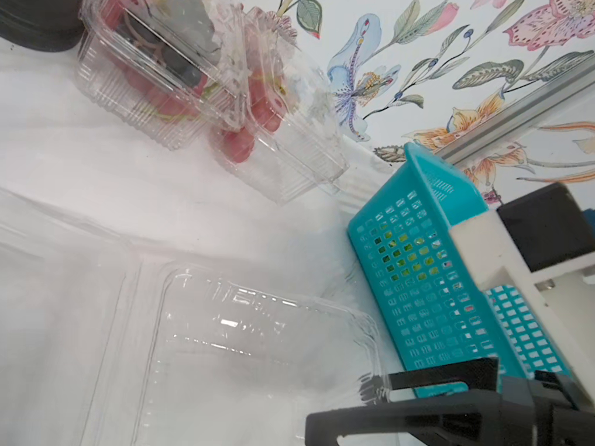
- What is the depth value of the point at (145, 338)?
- Approximately 8.4 in
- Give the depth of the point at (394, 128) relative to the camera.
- Approximately 29.6 in
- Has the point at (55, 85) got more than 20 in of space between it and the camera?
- Nope
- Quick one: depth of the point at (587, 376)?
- Approximately 6.8 in
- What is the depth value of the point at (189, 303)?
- Approximately 10.0 in
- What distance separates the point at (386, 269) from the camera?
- Approximately 18.0 in
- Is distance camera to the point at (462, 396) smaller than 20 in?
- Yep
